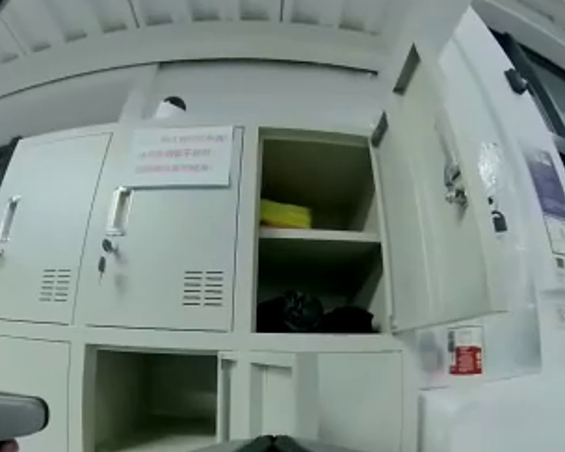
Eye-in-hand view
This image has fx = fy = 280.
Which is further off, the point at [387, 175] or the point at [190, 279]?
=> The point at [387, 175] sits farther back.
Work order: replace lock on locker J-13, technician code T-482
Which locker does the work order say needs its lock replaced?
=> Locker J-13
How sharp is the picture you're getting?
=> Rather soft and blurry, with wide-angle distortion
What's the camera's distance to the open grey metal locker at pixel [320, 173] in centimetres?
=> Looks like 73.0 cm.
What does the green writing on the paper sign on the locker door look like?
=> The writing is red, not green.
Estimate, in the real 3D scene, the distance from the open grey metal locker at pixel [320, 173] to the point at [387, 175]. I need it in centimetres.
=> I'd say 21.8 cm.
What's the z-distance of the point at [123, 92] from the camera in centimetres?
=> That's 128.6 cm.
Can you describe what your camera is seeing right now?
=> I'm facing a bank of pale metal lockers, some closed and some with their doors open. One open compartment has a shelf with something yellow on it and dark items below. A paper sign with red writing is fixed to a closed door, and a white ridged ceiling is overhead.
